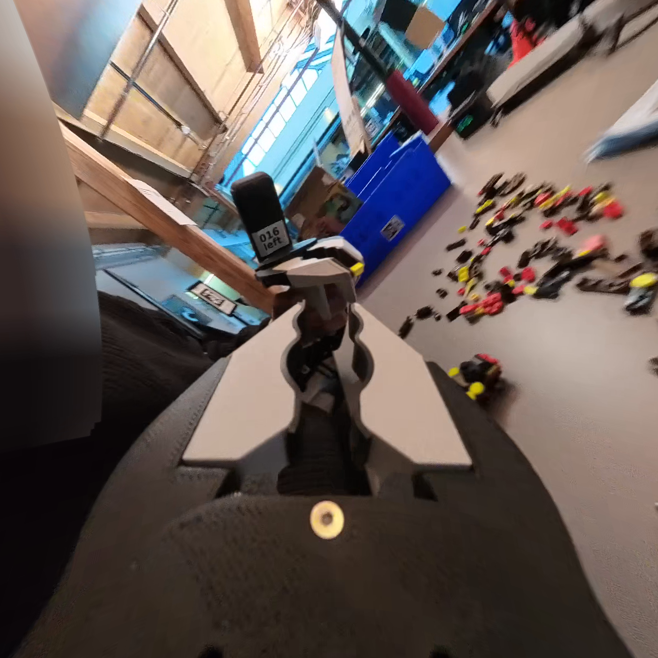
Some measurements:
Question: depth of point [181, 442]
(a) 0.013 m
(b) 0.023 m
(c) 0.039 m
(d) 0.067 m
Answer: (d)

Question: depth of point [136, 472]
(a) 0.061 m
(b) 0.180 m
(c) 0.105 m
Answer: (a)

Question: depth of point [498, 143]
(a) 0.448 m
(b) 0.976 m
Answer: (a)

